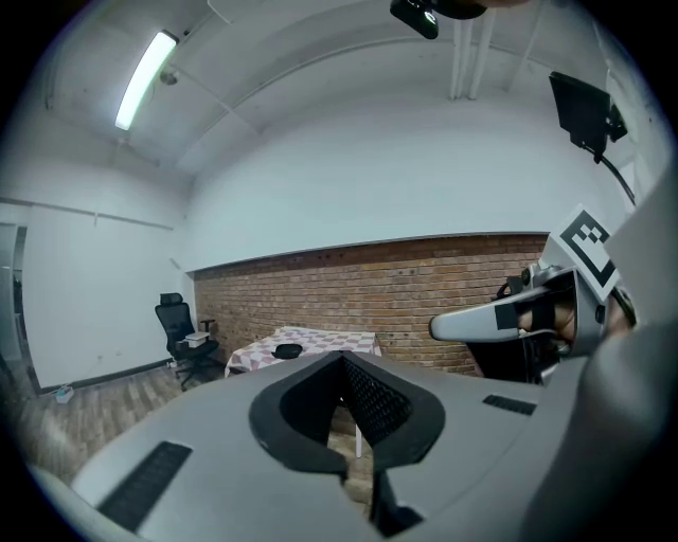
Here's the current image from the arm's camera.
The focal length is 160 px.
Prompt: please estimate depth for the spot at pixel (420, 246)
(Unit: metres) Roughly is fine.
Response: Approx. 1.11 m

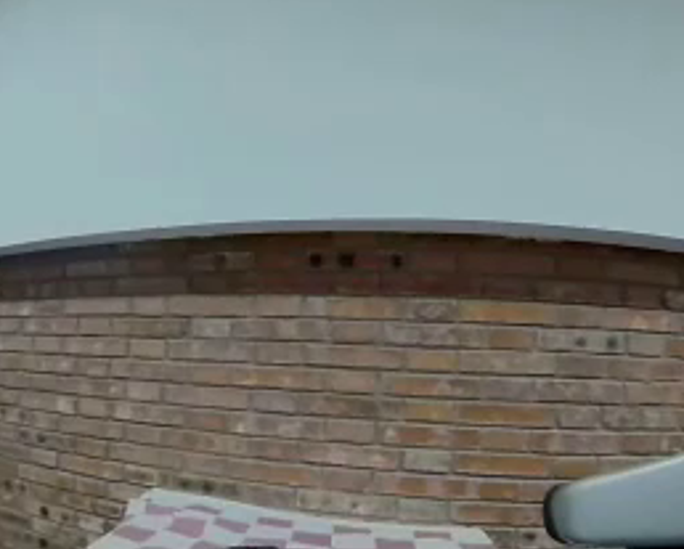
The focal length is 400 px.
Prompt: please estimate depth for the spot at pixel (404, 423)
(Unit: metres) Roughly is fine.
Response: Approx. 0.91 m

